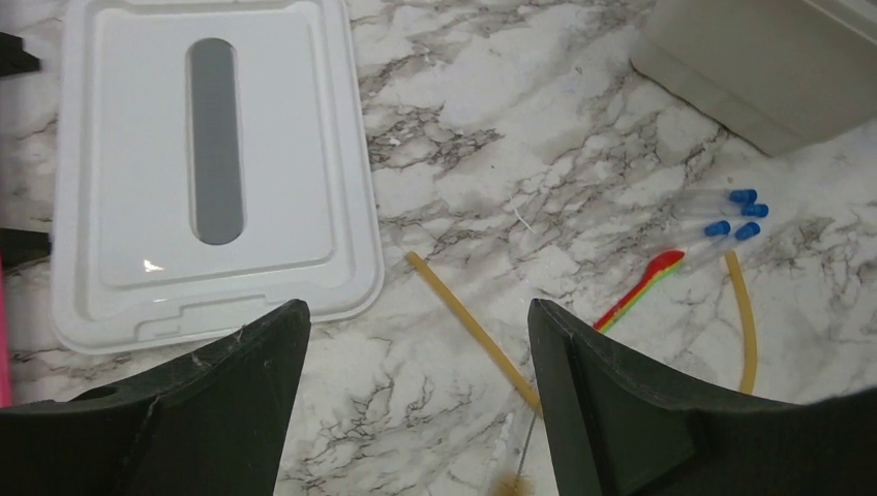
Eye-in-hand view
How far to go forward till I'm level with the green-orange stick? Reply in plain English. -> Around 139 mm forward.
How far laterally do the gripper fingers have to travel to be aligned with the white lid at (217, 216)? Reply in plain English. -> Looks like 149 mm to the left.
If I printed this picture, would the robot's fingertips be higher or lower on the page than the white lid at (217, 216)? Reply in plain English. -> In the picture, the robot's fingertips appear lower than the white lid at (217, 216).
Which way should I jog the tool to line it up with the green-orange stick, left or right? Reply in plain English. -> For the green-orange stick, it's right.
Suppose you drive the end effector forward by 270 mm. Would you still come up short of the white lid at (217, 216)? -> Nope.
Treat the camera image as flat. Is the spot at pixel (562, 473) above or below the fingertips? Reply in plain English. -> In the camera image, the spot at pixel (562, 473) is below the fingertips.
